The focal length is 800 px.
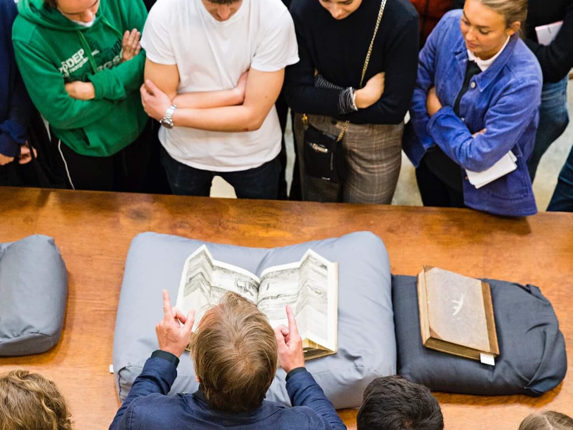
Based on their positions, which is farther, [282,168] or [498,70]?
[282,168]

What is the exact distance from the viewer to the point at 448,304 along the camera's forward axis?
2.59 meters

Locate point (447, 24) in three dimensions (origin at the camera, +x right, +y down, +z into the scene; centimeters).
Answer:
(57, -68, 290)

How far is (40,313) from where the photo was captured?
2.55 meters

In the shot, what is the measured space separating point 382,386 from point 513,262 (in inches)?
46.6

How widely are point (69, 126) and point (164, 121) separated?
36 cm

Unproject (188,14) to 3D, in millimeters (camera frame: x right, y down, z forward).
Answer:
(-321, -654, 2625)

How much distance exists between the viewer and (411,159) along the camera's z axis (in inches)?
126

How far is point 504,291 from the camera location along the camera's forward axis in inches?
107

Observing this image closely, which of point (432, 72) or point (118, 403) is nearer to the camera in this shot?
point (118, 403)

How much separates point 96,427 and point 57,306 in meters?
0.44

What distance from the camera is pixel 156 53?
107 inches

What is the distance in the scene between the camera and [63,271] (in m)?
2.71

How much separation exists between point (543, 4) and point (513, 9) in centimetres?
59

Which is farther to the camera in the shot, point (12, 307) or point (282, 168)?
point (282, 168)

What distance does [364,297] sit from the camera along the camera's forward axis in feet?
8.47

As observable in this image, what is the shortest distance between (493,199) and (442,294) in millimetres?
580

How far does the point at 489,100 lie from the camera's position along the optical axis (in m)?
2.82

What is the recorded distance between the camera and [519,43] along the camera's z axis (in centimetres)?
278

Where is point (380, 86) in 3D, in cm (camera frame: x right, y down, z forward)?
(33, -45, 286)

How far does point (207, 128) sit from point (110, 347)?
821 millimetres
